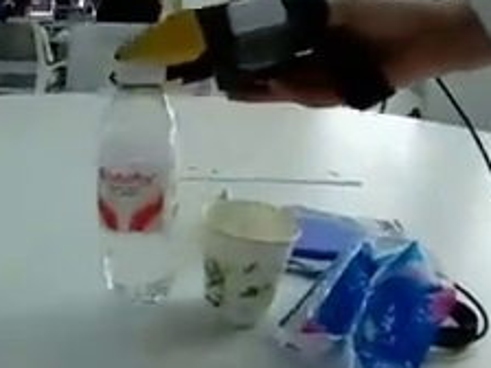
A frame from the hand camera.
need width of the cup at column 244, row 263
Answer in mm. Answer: Looks like 59 mm.
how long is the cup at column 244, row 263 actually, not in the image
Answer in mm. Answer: About 96 mm, I think.
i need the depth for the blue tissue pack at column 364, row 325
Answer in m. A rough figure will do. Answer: The blue tissue pack at column 364, row 325 sits about 0.33 m away.
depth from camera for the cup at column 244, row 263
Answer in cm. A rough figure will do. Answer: 32 cm or so.
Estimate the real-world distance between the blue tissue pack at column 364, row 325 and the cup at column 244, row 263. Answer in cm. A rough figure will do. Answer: I get 10 cm.
